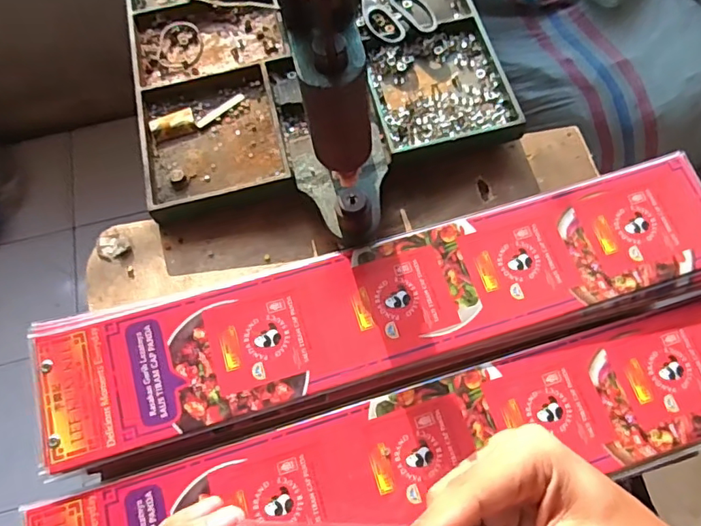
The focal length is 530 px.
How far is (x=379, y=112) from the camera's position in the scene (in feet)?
1.707

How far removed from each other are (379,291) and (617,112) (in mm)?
920

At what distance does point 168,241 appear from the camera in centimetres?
50.0

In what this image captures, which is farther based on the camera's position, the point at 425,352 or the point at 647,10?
the point at 647,10

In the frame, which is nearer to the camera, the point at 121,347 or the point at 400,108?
the point at 121,347

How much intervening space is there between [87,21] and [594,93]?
1298 millimetres

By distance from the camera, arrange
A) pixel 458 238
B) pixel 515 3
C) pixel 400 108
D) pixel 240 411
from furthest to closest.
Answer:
1. pixel 515 3
2. pixel 400 108
3. pixel 458 238
4. pixel 240 411

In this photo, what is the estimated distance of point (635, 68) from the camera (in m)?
1.095

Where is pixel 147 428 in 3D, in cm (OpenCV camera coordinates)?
(-15.2, 12.6, 40.0)

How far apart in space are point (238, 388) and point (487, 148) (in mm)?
317

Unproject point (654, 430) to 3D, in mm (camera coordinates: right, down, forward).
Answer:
(242, 134, 399)

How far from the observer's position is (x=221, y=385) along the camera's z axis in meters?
0.412

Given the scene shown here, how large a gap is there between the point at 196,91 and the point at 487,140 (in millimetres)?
301

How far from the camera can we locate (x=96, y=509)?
38.4 cm

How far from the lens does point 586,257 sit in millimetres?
445

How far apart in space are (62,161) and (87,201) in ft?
0.507

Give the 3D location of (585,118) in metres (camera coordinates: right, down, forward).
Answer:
(0.504, -0.305, 1.123)

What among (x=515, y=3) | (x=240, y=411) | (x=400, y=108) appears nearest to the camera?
(x=240, y=411)

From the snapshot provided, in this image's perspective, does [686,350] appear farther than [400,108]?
No

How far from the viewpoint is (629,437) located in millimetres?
397

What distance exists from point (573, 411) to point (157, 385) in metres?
0.329

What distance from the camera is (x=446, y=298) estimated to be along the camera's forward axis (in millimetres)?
436

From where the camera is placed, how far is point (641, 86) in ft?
3.588
